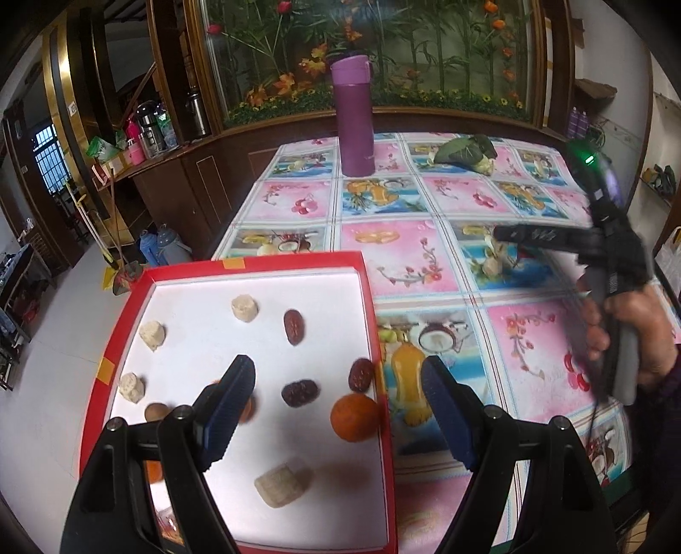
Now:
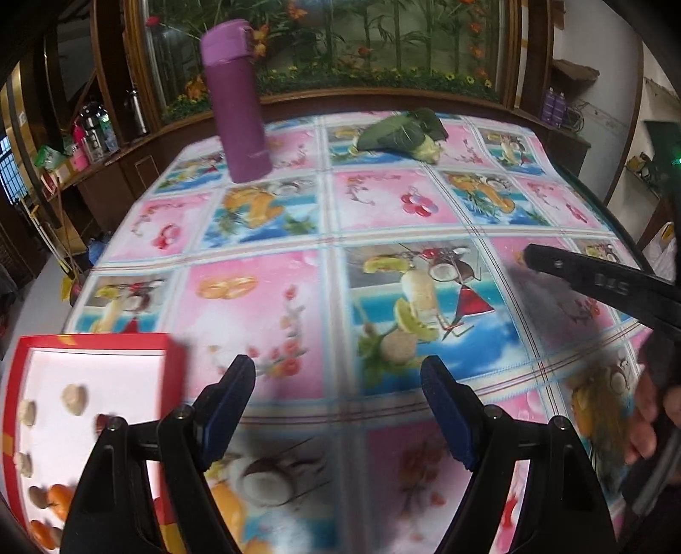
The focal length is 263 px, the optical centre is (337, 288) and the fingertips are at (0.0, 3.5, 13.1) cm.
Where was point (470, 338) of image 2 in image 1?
[527, 269]
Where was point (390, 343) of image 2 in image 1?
[488, 267]
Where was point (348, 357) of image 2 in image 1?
[466, 273]
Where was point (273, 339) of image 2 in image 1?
[421, 263]
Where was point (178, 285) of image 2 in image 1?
[334, 235]
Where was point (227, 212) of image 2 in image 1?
[353, 194]
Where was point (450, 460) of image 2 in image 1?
[530, 324]
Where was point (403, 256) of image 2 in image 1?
[483, 227]
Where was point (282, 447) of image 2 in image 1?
[442, 316]
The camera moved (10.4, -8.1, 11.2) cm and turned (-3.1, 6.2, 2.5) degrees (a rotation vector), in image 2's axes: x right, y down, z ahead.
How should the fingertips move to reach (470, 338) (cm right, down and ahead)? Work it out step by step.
Match in image 1: (527, 269)
Lens distortion: too large to triangulate
Depth ≈ 16.5 cm
Right of the camera ≈ 9.3 cm
Down from the camera ≈ 3.5 cm
From the fingertips = (right, down, depth) − fingertips = (9.3, 3.5, 16.5) − (0.0, 3.5, 13.1) = (9.3, 0.0, 3.4) cm
If I closed now, would that point be between the fingertips? no
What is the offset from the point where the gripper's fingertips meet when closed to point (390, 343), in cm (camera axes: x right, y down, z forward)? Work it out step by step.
Match in image 1: (488, 267)
Lens distortion: significant, but it mostly cancels in the depth
With the camera's turn undone = (488, 267) rotated by (3.1, -6.2, -2.5) degrees = (452, 248)
Parallax in y = 248 − 343 = -95 px
Pixels from centre = 248 − 288 = -40 px
Depth = (focal length × move down − pixels from centre × move ahead) ÷ parallax = (263 × (-8.1) − (-40) × 11.2) ÷ (-95) = (-2130.3 − (-448)) ÷ (-95) = -1682.3 ÷ (-95) = 17.7 cm
Right of the camera = (x − centre x) × depth ÷ focal length = (390 − 337) × 17.7 ÷ 263 = 3.6 cm
Down from the camera = (y − centre y) × depth ÷ focal length = (343 − 288) × 17.7 ÷ 263 = 3.7 cm
From the fingertips = (right, down, depth) − fingertips = (3.6, 3.7, 17.7) − (0.0, 3.5, 13.1) = (3.6, 0.2, 4.6) cm
If I closed now, would that point be between the fingertips? no
